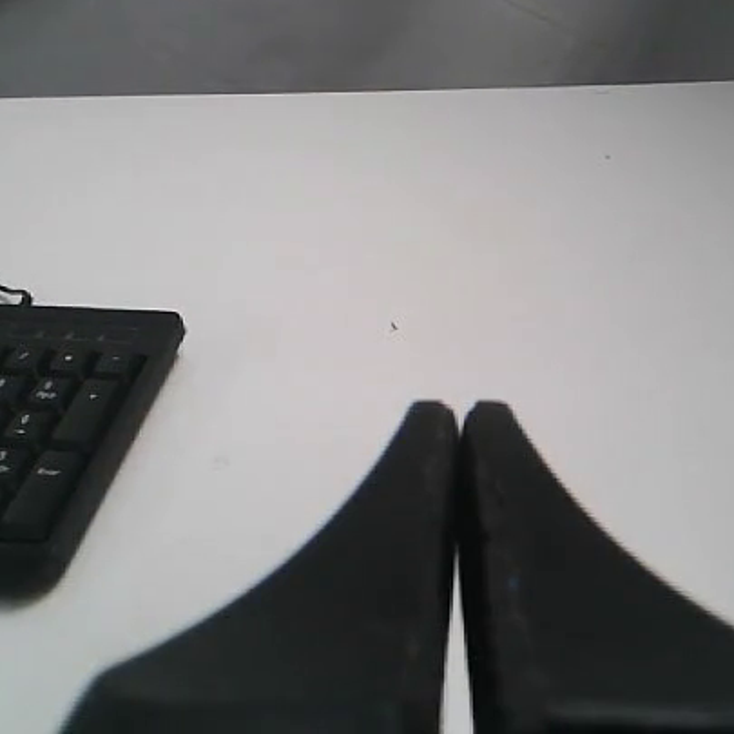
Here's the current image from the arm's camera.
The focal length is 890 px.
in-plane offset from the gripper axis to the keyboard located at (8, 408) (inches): left 6.4, down 3.7
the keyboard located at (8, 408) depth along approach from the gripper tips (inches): 7.8
